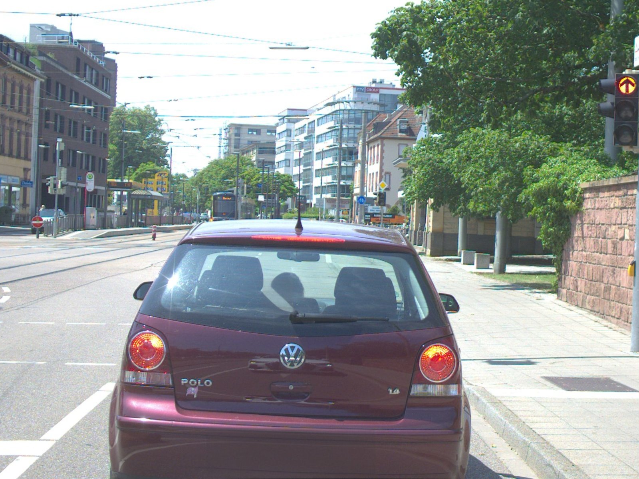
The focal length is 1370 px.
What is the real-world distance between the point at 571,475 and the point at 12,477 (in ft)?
10.3

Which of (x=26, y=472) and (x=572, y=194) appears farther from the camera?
(x=572, y=194)

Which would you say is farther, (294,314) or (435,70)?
(435,70)

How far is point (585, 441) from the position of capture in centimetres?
879

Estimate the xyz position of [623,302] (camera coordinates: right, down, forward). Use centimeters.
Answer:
(440, 91, 1977)

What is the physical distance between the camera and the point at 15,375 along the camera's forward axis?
1214 cm

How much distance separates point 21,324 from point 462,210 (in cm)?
4363

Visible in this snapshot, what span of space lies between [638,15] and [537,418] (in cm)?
1537

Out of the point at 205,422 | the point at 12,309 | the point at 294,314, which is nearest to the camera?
the point at 205,422

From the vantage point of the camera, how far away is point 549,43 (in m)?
30.2

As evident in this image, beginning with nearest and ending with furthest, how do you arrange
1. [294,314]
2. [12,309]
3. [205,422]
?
[205,422], [294,314], [12,309]

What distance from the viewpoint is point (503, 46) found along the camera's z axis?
26.9 m

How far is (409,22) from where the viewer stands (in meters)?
28.8

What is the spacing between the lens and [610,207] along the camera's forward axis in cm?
2091

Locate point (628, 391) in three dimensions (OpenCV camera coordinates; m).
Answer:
(2.68, 1.31, 11.83)

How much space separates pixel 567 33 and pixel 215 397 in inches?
945

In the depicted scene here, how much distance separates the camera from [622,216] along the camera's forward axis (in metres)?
20.0

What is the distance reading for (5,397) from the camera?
10749mm

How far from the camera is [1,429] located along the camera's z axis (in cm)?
924

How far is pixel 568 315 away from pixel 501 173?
2034 cm

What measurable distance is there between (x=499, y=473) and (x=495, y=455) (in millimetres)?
658

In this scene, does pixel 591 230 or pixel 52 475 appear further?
pixel 591 230

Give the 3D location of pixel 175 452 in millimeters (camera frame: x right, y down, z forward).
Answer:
(-606, 892, 5773)
